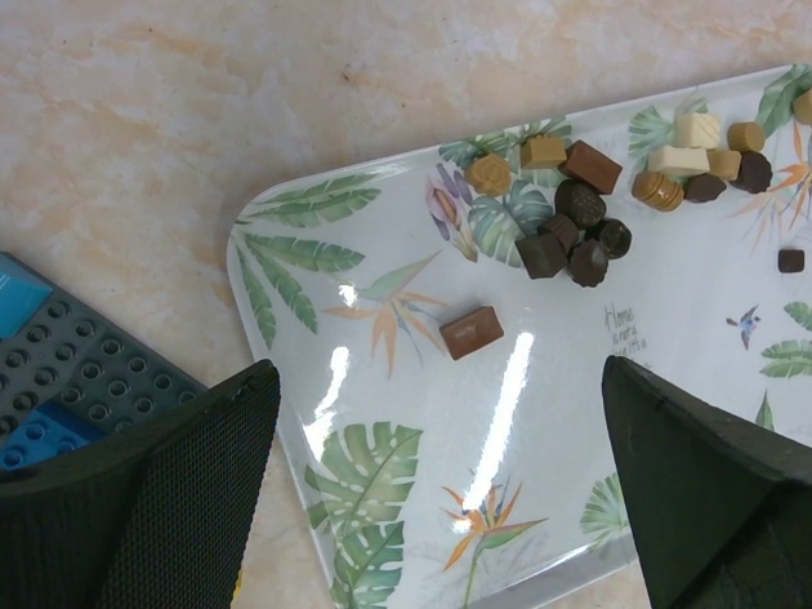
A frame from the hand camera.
### How far are the gripper fingertips from the leaf-print tray at column 683, row 352 in centimeters?
It's 30.5 cm.

### How far are the gripper fingertips from the chocolate at column 581, row 221 in centimeters?
It's 23.2 cm.

